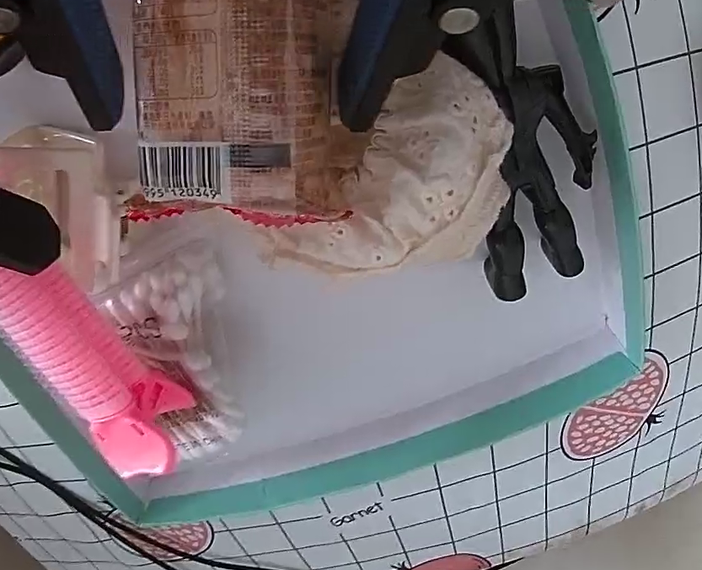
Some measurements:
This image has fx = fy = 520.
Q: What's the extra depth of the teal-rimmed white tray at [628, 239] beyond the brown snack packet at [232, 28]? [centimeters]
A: 6.7 centimeters
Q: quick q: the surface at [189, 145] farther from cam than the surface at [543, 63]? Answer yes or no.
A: No
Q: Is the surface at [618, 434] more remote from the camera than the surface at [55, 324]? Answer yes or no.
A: Yes
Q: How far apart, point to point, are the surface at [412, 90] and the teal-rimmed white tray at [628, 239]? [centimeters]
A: 9.7 centimeters
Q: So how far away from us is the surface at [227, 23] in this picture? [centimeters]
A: 9.1 centimeters
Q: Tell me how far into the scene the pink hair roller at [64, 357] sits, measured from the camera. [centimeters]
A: 12.1 centimeters
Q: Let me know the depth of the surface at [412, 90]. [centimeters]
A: 11.4 centimeters
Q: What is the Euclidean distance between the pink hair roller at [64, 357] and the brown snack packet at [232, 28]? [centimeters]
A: 9.3 centimeters
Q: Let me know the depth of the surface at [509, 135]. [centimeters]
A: 12.2 centimeters
